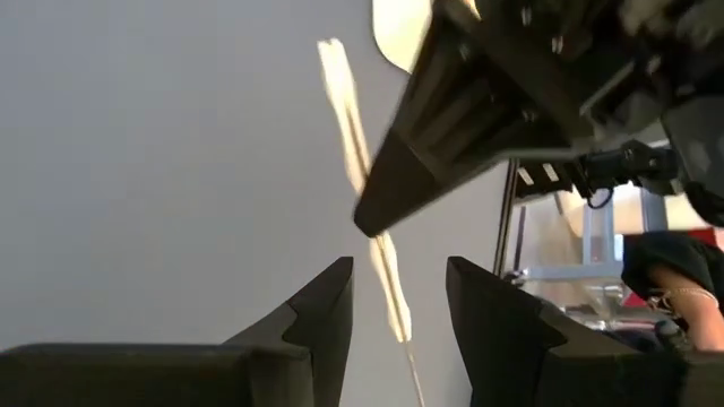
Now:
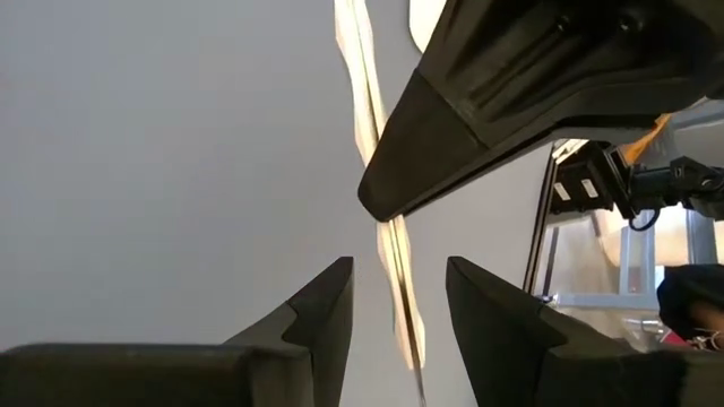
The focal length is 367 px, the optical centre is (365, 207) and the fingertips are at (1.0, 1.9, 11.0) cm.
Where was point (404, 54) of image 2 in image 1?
[377, 71]
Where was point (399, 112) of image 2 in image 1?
[381, 161]
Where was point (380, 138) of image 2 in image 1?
[367, 176]
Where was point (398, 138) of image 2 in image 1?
[381, 180]
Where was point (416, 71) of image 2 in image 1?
[391, 131]
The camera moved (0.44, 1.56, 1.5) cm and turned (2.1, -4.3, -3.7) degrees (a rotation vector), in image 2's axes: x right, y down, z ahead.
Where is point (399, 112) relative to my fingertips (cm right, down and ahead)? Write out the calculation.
In image 1: (381, 161)
Lens distortion: small
Without the rotation = (381, 161) rotated by (-2.1, 4.3, 3.7) degrees = (411, 176)
Parallax in y = 176 - 112 = 64 px
Pixels from centre = 176 - 207 = -31 px
Depth = (focal length * move down - pixels from centre * move ahead) / parallax = (367 * 1.56 - (-31) * 1.5) / 64 = (572.52 - (-46.5)) / 64 = 619.02 / 64 = 9.7 cm
Right of the camera = (x - centre x) * depth / focal length = (399 - 365) * 9.7 / 367 = 0.9 cm
Down from the camera = (y - centre y) * depth / focal length = (112 - 207) * 9.7 / 367 = -2.5 cm
From the fingertips = (right, down, depth) - fingertips = (0.9, -2.5, 9.7) - (1.0, 1.9, 11.0) = (-0.1, -4.4, -1.3) cm
Would the fingertips close on that exact spot? no
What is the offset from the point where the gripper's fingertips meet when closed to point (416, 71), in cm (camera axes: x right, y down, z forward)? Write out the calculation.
In image 1: (391, 131)
Lens distortion: small
Without the rotation = (391, 131) rotated by (-2.1, 4.3, 3.7) degrees = (423, 147)
Parallax in y = 147 - 71 = 76 px
Pixels from centre = 147 - 207 = -60 px
Depth = (focal length * move down - pixels from centre * move ahead) / parallax = (367 * 1.56 - (-60) * 1.5) / 76 = (572.52 - (-90)) / 76 = 662.52 / 76 = 8.7 cm
Right of the camera = (x - centre x) * depth / focal length = (416 - 365) * 8.7 / 367 = 1.2 cm
Down from the camera = (y - centre y) * depth / focal length = (71 - 207) * 8.7 / 367 = -3.2 cm
From the fingertips = (right, down, depth) - fingertips = (1.2, -3.2, 8.7) - (1.0, 1.9, 11.0) = (0.2, -5.1, -2.3) cm
Would the fingertips close on that exact spot? no
